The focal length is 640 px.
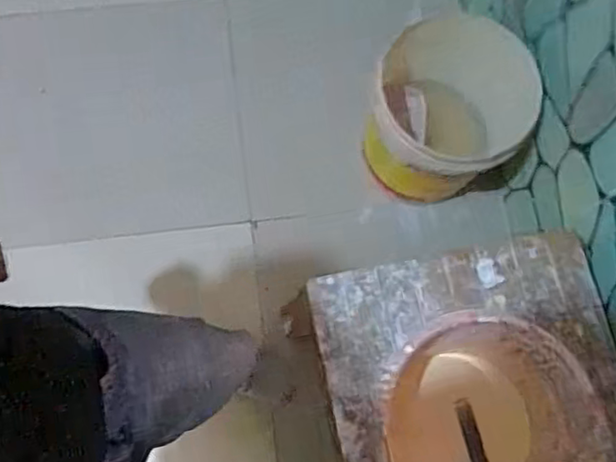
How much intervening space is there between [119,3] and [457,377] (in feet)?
4.187

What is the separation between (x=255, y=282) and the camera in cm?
145.4

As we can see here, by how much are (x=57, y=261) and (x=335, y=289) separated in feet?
2.456

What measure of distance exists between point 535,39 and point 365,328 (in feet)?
2.155

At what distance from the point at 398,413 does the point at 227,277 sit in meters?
0.642

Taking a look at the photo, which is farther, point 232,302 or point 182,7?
point 182,7

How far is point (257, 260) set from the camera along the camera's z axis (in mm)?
1467

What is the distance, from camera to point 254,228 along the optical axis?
57.74 inches

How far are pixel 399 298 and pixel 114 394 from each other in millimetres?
556

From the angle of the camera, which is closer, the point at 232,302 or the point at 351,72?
the point at 232,302

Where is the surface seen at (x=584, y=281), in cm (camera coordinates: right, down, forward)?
(44.2, 8.1, 103.2)

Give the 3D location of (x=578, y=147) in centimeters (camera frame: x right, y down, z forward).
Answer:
(47.4, -14.7, 112.8)

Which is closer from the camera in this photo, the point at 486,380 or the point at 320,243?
the point at 486,380

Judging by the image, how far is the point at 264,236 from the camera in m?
1.477

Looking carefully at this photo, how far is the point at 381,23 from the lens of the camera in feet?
5.249

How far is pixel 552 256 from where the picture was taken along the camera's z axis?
1.023 meters

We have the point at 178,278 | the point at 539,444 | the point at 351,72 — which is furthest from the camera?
the point at 351,72

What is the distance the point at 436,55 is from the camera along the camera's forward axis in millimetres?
1333

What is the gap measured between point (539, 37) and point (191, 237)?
0.842 m

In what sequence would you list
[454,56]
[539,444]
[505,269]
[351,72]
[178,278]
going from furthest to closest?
[351,72], [178,278], [454,56], [505,269], [539,444]

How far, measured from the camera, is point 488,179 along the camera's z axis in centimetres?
143.9

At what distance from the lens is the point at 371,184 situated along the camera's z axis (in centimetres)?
149.4

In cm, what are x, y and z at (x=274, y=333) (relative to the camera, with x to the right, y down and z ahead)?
(-7.3, 22.2, 138.6)
